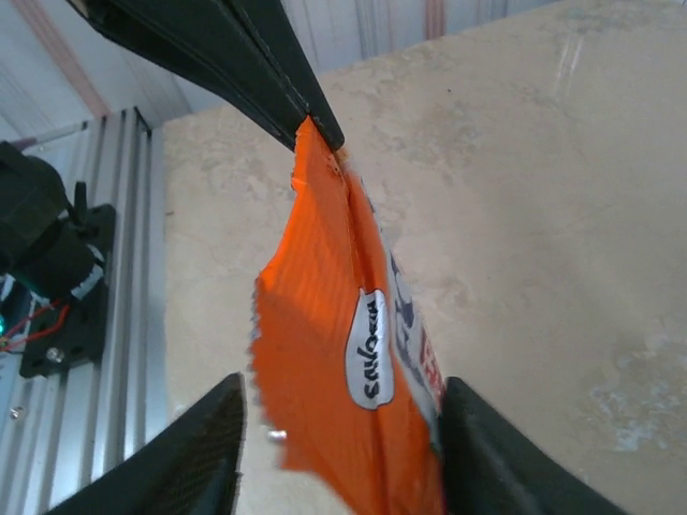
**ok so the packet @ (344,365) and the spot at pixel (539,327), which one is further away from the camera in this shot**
That would be the spot at pixel (539,327).

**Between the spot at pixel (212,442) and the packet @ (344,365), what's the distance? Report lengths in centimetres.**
My estimate is 3 cm.

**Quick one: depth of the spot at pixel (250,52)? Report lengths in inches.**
3 in or so.

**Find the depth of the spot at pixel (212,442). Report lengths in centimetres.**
8 cm from the camera.

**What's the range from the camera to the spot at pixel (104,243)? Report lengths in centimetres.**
45 cm or so.

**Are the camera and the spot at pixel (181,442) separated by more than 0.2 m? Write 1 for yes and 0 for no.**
0

